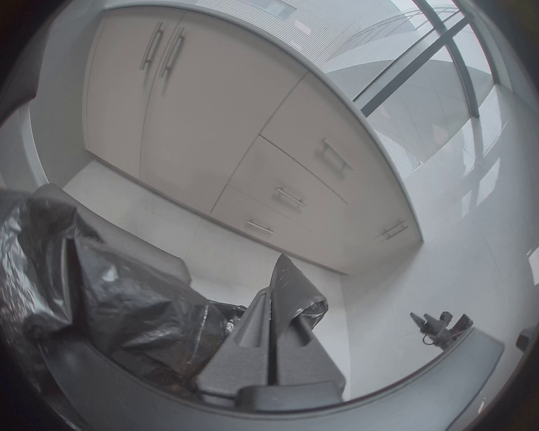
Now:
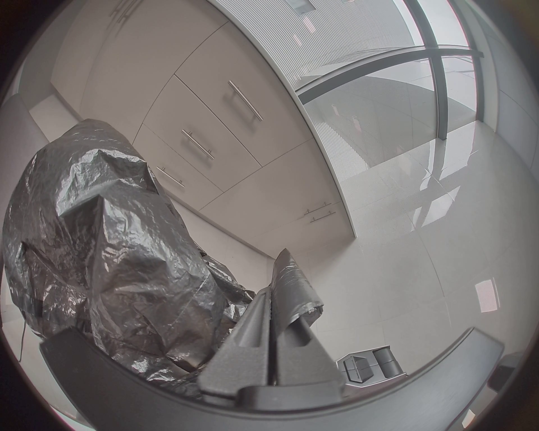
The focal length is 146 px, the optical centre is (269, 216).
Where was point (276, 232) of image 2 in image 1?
[353, 253]
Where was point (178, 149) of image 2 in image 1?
[268, 202]
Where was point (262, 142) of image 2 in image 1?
[350, 184]
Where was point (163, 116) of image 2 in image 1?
[251, 176]
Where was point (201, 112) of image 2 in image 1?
[293, 168]
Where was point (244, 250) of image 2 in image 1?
[320, 272]
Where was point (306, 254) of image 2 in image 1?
[379, 265]
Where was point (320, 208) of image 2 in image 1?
[394, 225]
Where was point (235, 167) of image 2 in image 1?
[323, 209]
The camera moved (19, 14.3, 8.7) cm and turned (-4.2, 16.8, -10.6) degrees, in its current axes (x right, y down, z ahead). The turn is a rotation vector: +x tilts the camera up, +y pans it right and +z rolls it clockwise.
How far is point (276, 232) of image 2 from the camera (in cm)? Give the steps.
Match in image 1: (353, 253)
Lens distortion: too large to triangulate
Depth by eye: about 90.4 cm
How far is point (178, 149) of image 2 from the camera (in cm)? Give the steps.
Match in image 1: (268, 202)
Lens distortion: too large to triangulate
Depth by eye: about 46.9 cm
